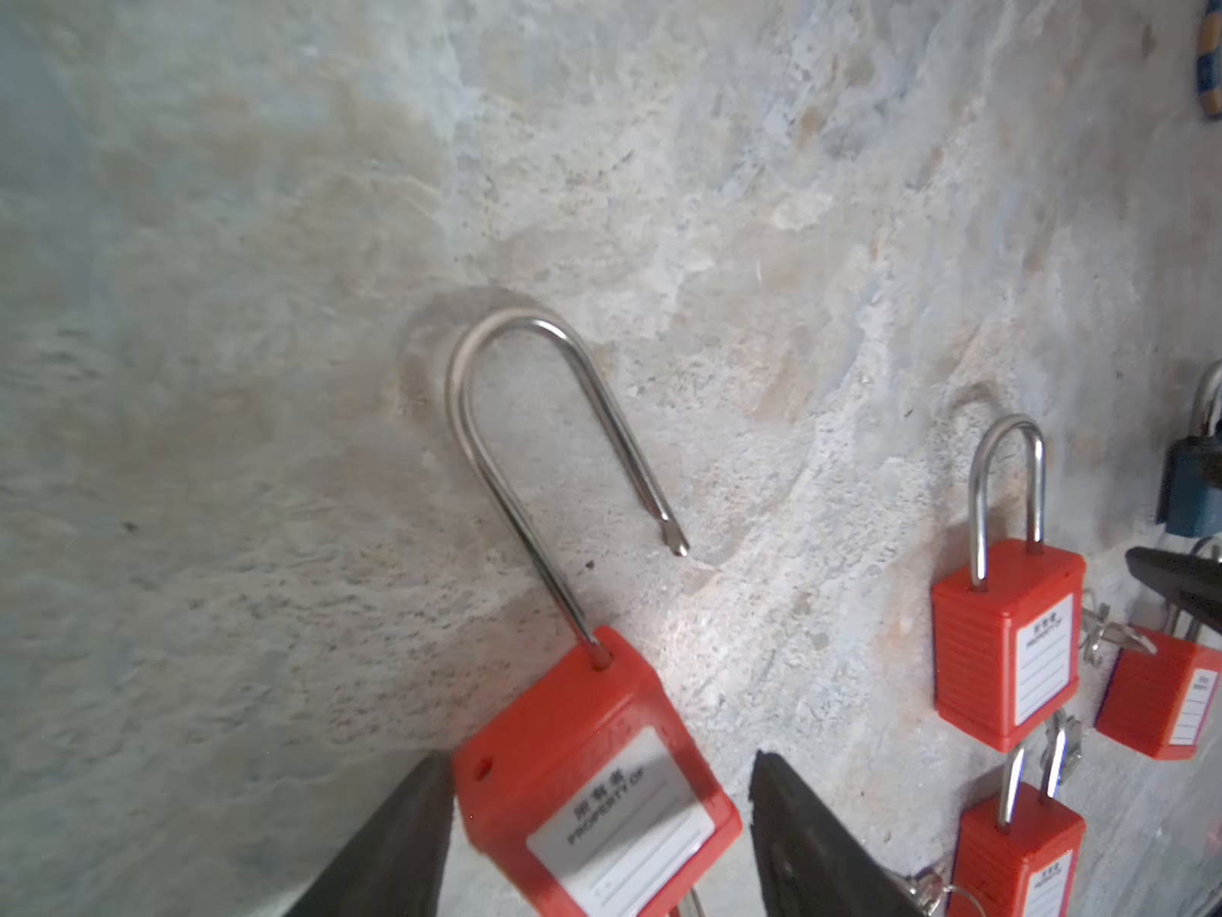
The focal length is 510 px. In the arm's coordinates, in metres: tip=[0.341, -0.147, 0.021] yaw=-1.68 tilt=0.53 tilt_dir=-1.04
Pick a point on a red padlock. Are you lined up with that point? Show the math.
Red padlock: pixel (594, 794)
Spot straight below the gripper: (597, 783)
Gap right in the picture: about -0.005 m
Gap up in the picture: about 0.007 m (measured parallel to the ground, though from here the point appears below the landing spot)
Picture right, in the arm's axes = (cos(yaw), sin(yaw)) = (cos(-1.68), sin(-1.68)) = (-0.109, -0.994)
Picture up, in the arm's axes = (-sin(yaw), cos(yaw)) = (0.994, -0.109)
Move = gap right * picture right + gap up * picture up = -0.005 * (-0.109, -0.994) + 0.007 * (0.994, -0.109) = (0.008, 0.004) m
New position = tip + move = (0.341, -0.147) + (0.008, 0.004) = (0.349, -0.143) m
Distance to move = sqrt(0.008^2 + 0.004^2) = 0.009 m
Lined up (within 0.02 m)? 0.009 < 0.02, so yes
